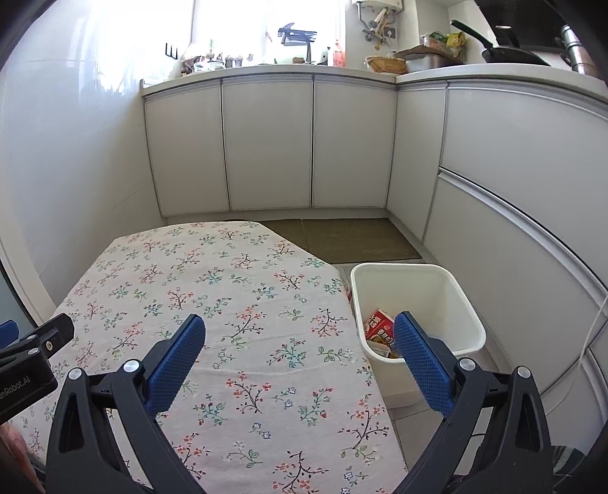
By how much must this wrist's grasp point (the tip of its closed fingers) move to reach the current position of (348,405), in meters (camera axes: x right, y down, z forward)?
(0.054, 0.137, 0.089)

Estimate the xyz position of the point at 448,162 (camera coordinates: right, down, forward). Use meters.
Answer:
(0.499, -0.297, 0.630)

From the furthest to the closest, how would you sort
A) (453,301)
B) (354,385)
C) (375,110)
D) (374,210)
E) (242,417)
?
(374,210), (375,110), (453,301), (354,385), (242,417)

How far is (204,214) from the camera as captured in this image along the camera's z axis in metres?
1.14

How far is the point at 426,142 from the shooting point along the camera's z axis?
28.94 inches

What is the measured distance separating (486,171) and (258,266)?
64.6 cm

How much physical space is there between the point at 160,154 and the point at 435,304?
4.039ft

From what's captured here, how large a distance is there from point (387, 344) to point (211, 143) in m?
1.03

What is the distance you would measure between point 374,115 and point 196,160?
0.86m

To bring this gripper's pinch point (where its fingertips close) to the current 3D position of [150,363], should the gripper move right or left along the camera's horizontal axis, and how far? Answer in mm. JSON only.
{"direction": "left", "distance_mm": 55}

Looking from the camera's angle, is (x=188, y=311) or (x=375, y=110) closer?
(x=188, y=311)

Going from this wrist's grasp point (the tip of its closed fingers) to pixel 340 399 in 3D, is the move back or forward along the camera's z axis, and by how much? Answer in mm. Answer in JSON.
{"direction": "forward", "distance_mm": 97}

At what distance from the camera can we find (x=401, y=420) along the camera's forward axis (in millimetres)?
391

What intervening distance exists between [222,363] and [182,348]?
0.22 m

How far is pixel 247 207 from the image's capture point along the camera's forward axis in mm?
1126

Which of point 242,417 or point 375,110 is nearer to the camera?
point 242,417

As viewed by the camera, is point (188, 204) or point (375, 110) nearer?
point (375, 110)

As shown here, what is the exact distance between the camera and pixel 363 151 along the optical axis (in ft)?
3.32

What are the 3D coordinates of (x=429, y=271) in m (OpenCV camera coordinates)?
(0.273, 0.043, 0.439)

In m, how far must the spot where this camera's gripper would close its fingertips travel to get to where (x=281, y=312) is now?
0.23

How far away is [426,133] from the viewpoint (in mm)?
717

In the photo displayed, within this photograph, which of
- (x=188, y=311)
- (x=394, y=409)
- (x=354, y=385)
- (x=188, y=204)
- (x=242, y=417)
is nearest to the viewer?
(x=242, y=417)

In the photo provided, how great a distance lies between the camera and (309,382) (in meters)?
0.25

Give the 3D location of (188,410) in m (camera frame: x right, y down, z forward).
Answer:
(-0.130, 0.185, 0.204)

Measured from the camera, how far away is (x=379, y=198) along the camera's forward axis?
1152mm

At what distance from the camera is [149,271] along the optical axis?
413 millimetres

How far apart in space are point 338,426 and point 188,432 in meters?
0.17
